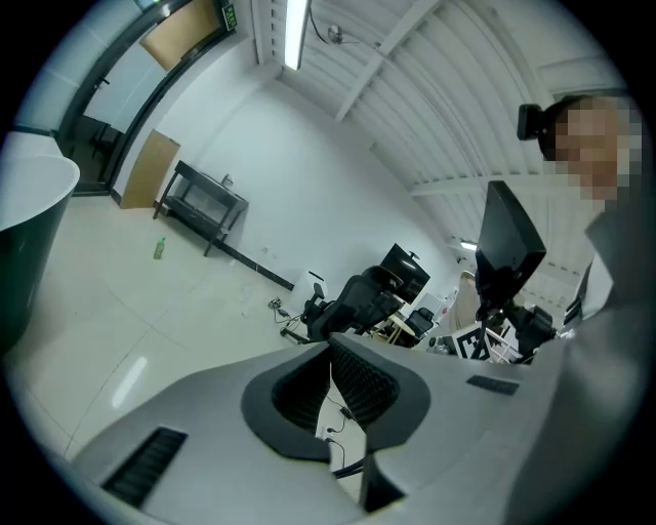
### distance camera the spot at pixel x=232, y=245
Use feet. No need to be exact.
7

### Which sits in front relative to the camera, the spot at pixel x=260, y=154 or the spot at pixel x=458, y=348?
spot at pixel x=458, y=348

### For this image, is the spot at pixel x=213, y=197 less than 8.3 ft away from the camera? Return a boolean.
True

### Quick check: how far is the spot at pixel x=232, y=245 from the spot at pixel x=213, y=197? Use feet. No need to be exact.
3

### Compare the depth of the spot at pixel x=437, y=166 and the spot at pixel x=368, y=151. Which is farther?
spot at pixel x=368, y=151

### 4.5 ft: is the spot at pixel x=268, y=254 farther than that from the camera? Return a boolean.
True

